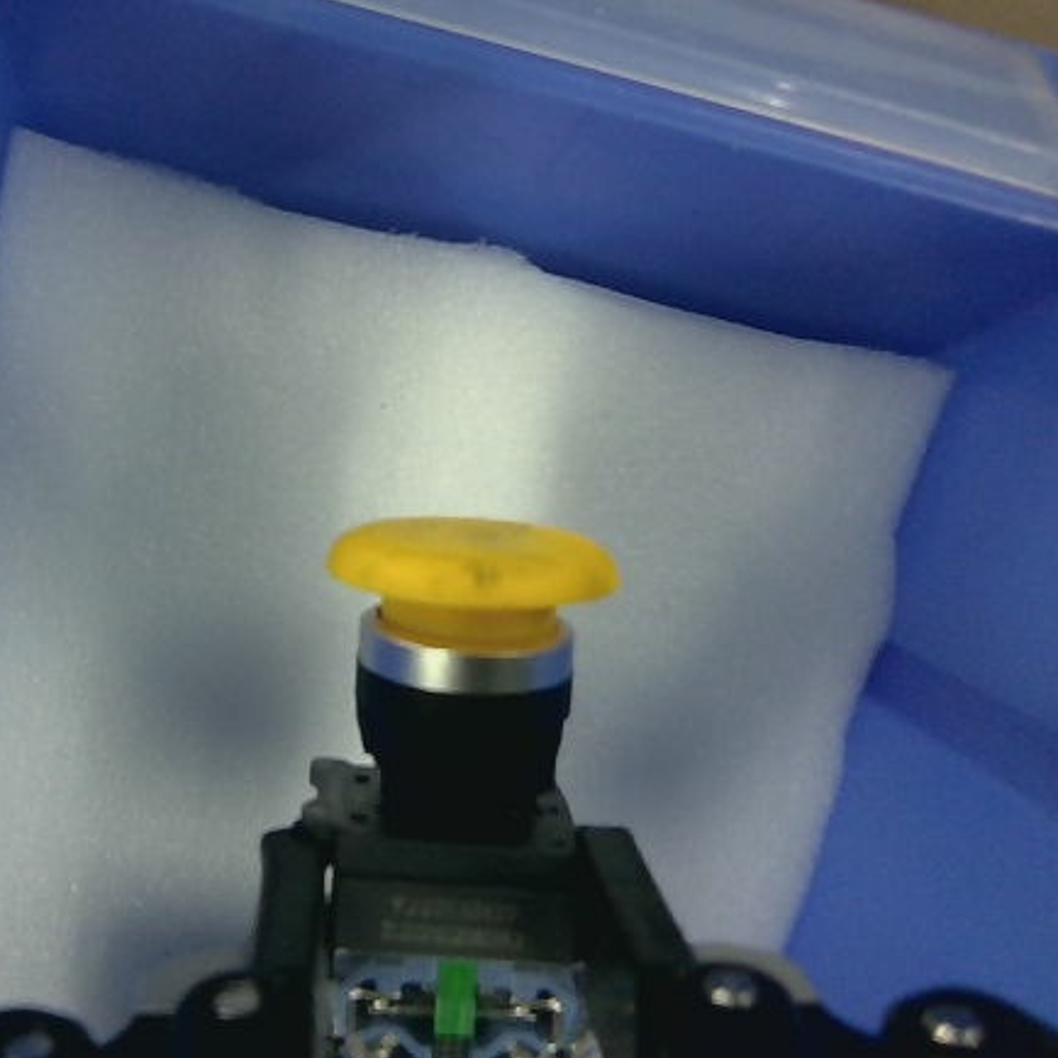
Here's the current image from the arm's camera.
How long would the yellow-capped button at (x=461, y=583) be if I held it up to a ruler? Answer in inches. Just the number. 1.5
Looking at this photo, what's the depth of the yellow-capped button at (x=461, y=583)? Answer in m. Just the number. 0.151
